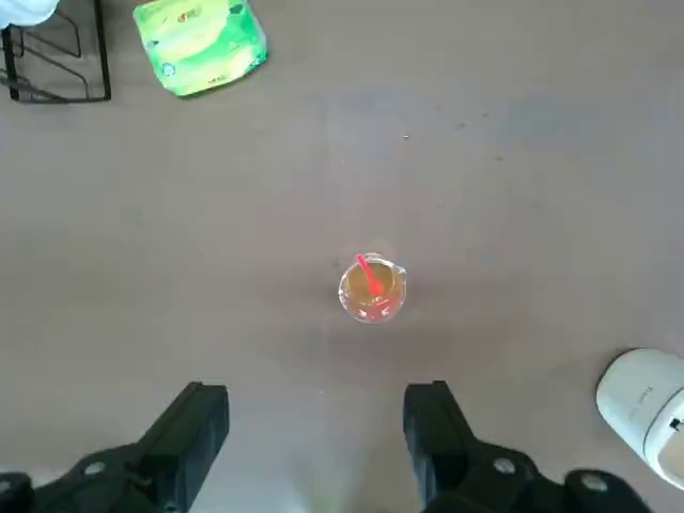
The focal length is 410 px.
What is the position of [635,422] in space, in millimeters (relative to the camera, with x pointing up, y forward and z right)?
(-197, 499, 353)

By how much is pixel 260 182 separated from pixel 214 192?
0.217 feet

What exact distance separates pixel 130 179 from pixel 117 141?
0.174 ft

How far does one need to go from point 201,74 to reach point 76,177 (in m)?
0.235

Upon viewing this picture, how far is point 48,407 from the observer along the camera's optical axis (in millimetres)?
633

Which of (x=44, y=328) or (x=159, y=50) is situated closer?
(x=159, y=50)

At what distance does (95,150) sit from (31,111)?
99 mm

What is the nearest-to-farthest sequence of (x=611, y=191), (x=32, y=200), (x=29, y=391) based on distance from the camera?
(x=611, y=191), (x=32, y=200), (x=29, y=391)

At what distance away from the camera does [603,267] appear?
56.0 centimetres

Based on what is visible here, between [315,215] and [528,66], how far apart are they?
33.4 cm

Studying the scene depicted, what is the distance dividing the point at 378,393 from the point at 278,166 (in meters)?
0.355

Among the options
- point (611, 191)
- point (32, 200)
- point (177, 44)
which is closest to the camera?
point (177, 44)

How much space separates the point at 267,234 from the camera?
0.573m

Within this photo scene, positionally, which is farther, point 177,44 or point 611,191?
point 611,191

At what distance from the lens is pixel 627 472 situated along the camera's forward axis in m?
0.609

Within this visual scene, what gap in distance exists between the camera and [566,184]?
54.4cm

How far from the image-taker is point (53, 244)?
590 mm

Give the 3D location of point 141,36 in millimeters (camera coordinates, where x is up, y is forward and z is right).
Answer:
(275, 502, -250)

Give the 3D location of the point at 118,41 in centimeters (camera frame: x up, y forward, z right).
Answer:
(29.0, 54.0, -30.0)

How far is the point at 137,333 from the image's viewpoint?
607 mm

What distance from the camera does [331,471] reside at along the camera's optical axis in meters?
0.629

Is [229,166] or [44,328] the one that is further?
[44,328]

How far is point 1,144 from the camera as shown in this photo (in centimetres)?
57.0
